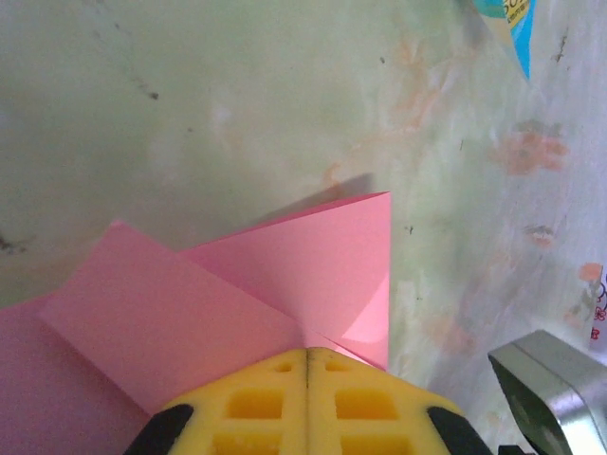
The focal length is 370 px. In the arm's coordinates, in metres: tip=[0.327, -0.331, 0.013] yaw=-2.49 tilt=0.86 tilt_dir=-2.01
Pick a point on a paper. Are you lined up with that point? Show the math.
Paper: at (285, 275)
Going straight down, the gripper lands at: (307, 343)
Offset right in the picture ≈ -0.008 m
Offset up in the picture ≈ 0.020 m
Picture right, in the arm's axes = (cos(yaw), sin(yaw)) = (cos(-2.49), sin(-2.49)) = (-0.795, -0.606)
Picture up, in the arm's axes = (-sin(yaw), cos(yaw)) = (0.606, -0.795)
Move = offset right * picture right + offset up * picture up = -0.008 * (-0.795, -0.606) + 0.020 * (0.606, -0.795) = (0.018, -0.011) m
Target = tip + move = (0.327, -0.331) + (0.018, -0.011) = (0.345, -0.342) m
Length of the move = sqrt(0.018^2 + (-0.011)^2) = 0.021 m
Lined up (within 0.02 m)? 0.021 >= 0.02, so no
